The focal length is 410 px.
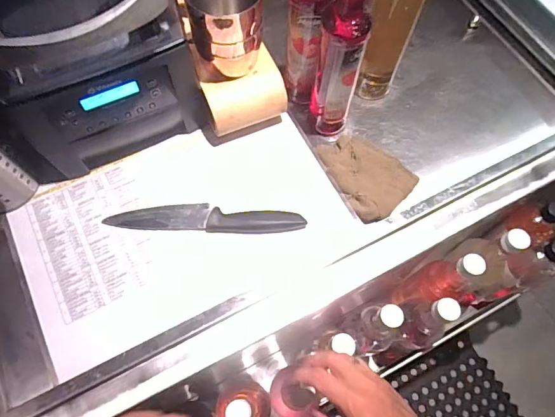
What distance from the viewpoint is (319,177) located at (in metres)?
0.574

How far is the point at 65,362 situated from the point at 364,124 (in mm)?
526

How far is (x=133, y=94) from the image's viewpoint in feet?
1.597

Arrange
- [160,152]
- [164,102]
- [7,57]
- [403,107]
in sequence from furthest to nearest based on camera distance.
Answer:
[403,107] > [160,152] > [164,102] > [7,57]

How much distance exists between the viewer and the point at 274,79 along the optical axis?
1.797ft

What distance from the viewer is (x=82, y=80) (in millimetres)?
445

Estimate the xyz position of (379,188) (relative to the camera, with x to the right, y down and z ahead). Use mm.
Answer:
(147, -29, 588)

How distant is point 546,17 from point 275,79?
0.515 meters

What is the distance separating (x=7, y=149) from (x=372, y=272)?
1.547 feet

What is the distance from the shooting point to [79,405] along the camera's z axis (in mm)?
451

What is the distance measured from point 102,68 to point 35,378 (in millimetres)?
355

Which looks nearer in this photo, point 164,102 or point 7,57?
point 7,57

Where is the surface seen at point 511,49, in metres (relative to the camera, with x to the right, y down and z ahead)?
(0.412, -0.279, 0.718)

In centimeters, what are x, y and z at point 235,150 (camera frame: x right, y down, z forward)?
(-6.1, -8.4, 59.3)

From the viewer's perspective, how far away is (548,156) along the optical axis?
1.916 feet

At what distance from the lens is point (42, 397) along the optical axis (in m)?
0.455

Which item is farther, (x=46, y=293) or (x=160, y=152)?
(x=160, y=152)

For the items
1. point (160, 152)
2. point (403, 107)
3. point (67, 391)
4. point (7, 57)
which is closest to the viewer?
point (7, 57)

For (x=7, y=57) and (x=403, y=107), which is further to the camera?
(x=403, y=107)

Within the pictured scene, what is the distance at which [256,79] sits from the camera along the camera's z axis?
543mm

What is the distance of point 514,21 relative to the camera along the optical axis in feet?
2.370

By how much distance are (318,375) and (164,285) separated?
0.703 feet

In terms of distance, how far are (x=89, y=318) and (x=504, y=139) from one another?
0.643 meters
